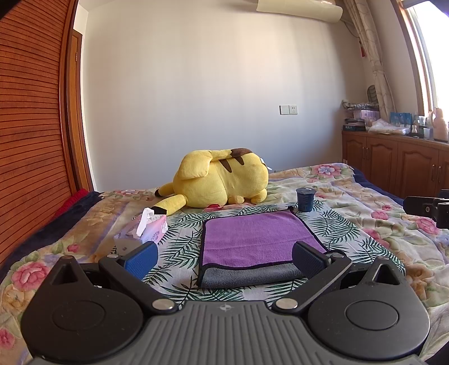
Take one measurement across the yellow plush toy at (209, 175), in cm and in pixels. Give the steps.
Actual span ≈ 21.8 cm
Endpoints: (206, 150), (213, 204)
Apparent span = sqrt((213 - 206)^2 + (204 - 150)^2) = 54 px
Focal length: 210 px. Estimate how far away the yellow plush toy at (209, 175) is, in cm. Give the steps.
Distance = focal length * actual span / apparent span = 210 * 21.8 / 54 = 84.8 cm
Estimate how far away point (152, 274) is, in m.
0.409
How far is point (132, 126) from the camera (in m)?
1.694
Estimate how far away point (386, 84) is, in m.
1.281
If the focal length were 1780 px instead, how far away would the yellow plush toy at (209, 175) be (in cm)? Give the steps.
Distance = focal length * actual span / apparent span = 1780 * 21.8 / 54 = 718.6 cm
